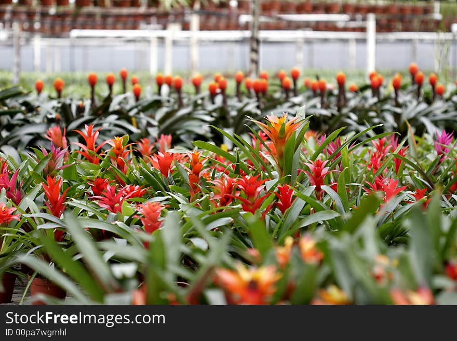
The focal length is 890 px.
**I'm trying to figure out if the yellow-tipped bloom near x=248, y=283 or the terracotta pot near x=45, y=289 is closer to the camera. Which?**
The yellow-tipped bloom

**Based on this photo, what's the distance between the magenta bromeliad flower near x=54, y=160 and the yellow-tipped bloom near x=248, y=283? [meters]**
1.47 m

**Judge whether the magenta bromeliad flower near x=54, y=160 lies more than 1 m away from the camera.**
Yes

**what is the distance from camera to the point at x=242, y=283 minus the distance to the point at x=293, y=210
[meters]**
-0.80 m

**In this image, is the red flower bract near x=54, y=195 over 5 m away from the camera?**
No

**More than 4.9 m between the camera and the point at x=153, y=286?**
No

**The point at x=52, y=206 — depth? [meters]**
2.86 m

